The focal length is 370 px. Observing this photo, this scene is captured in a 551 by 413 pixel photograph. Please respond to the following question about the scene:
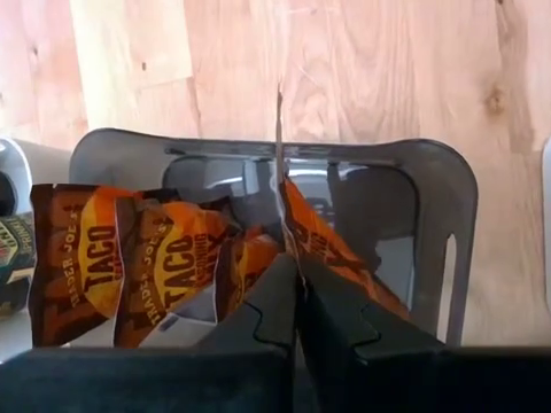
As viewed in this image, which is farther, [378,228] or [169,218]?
[378,228]

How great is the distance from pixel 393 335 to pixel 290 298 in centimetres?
2.2

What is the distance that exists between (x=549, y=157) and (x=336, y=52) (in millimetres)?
133

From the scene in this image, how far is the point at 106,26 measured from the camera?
269 millimetres

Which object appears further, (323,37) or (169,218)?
(323,37)

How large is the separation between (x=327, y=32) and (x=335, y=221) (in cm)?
12.0

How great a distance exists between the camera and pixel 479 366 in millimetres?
35

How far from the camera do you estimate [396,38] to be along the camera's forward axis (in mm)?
228

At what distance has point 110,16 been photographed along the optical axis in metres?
0.27

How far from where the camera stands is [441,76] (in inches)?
8.83

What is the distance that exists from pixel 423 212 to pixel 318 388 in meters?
0.18

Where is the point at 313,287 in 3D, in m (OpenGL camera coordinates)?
(0.008, -0.018, -0.082)

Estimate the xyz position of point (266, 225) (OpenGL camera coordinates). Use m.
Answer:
(-0.006, -0.013, -0.253)

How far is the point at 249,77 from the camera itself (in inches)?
9.82

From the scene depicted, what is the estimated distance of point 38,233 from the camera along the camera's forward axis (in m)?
0.15

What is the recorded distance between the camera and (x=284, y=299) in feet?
0.25

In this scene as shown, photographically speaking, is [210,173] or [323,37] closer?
[323,37]
